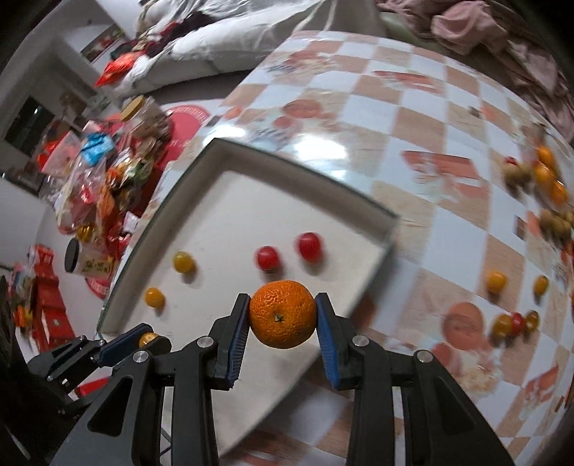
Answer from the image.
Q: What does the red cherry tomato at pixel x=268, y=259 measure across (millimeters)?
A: 19 mm
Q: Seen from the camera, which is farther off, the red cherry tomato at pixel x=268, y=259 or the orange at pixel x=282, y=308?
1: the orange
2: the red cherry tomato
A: 2: the red cherry tomato
